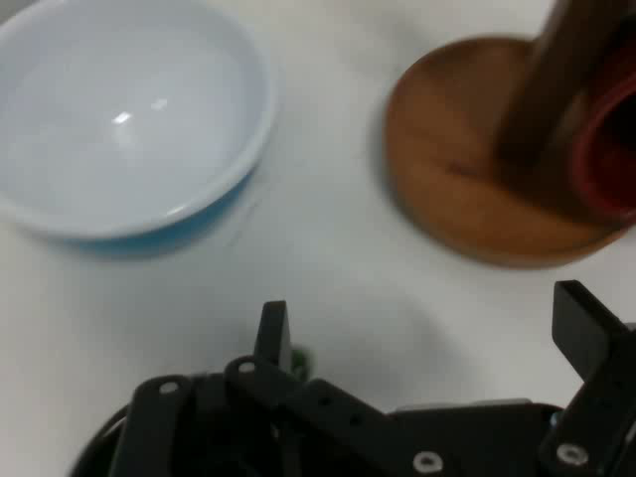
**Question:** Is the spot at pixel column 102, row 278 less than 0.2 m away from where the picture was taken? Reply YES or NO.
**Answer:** NO

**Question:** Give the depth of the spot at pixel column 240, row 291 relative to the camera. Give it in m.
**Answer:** ~0.298 m

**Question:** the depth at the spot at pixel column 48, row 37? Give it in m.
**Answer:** ~0.330 m

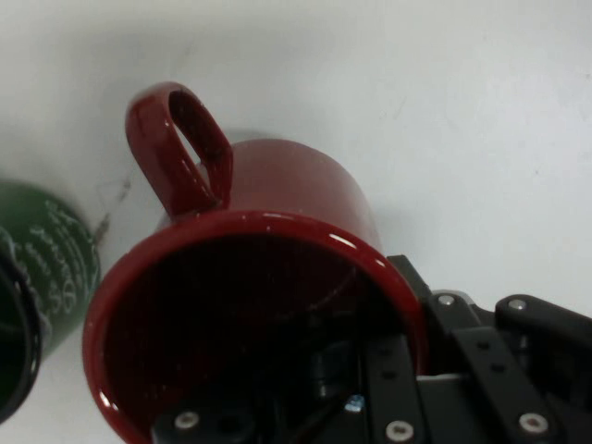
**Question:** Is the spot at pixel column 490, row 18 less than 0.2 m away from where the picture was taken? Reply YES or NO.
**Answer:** NO

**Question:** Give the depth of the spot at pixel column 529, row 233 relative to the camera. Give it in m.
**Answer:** ~0.262 m

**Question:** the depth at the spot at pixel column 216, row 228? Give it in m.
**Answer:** ~0.131 m

